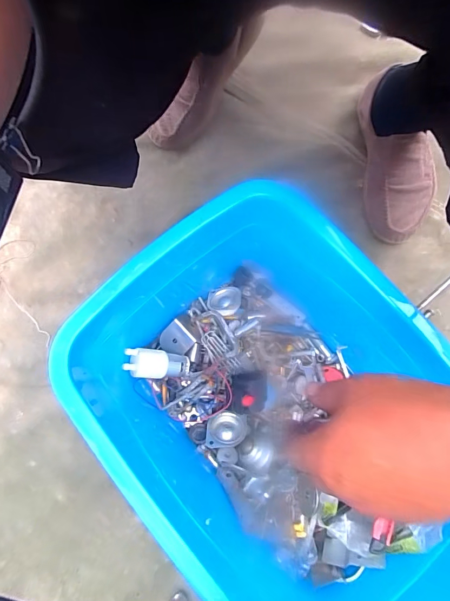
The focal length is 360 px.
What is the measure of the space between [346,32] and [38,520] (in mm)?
869

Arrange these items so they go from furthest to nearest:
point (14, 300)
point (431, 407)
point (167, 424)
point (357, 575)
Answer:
1. point (14, 300)
2. point (167, 424)
3. point (357, 575)
4. point (431, 407)

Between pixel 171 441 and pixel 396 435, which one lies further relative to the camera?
pixel 171 441

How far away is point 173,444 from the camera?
1.536ft

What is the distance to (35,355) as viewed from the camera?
0.504 meters

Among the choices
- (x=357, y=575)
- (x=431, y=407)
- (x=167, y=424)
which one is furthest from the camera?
(x=167, y=424)

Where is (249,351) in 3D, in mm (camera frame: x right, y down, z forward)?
(32, 68, 486)

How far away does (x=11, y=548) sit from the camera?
0.463 metres

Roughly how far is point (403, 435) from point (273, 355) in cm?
30.6

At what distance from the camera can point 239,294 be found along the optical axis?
19.95 inches

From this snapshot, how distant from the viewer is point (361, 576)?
0.369 meters

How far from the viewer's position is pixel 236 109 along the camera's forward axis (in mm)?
575

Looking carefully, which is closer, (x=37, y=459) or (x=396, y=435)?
(x=396, y=435)

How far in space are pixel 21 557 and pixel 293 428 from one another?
0.384 m

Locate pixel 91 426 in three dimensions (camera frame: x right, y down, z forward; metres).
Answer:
(-0.113, 0.106, 0.306)

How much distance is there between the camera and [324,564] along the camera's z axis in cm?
38.9

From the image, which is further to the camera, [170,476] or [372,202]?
[372,202]

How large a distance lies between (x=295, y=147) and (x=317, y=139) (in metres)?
0.038

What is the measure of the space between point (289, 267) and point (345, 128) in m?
0.260

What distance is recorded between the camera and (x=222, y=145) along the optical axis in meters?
0.572

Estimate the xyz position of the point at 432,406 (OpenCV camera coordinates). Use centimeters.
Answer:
(10.2, 5.2, 17.9)

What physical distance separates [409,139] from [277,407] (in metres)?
0.406

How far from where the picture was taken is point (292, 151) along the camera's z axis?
573 millimetres
